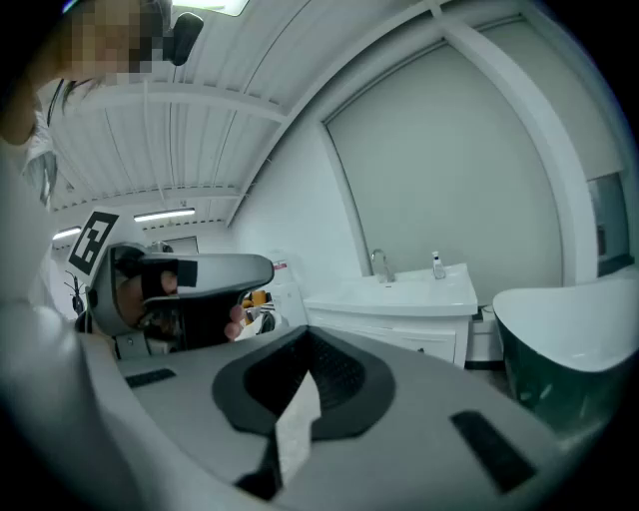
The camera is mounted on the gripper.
Q1. Can you measure the spot at pixel (263, 196) to the spot at pixel (269, 131) (m)?
A1. 0.99 meters

Q2. I need to know: is the spot at pixel (411, 286) nearer the camera than the spot at pixel (266, 316) is? Write 1 for yes and 0 for no.
A2. 1

Q3. what depth is the vanity at
Give it in m. Answer 'null' if you can't see it.
A3. 0.66 meters

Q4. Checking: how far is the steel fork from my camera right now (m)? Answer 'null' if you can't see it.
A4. null

